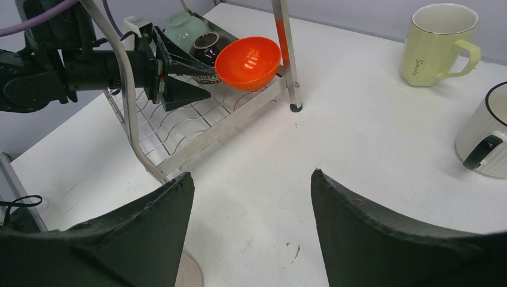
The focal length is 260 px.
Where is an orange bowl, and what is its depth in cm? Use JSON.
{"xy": [247, 63], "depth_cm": 43.5}
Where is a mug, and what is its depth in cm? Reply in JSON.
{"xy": [444, 22], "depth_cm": 39.7}
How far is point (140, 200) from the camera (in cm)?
10.0
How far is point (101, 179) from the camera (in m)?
0.489
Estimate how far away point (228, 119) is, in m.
0.410
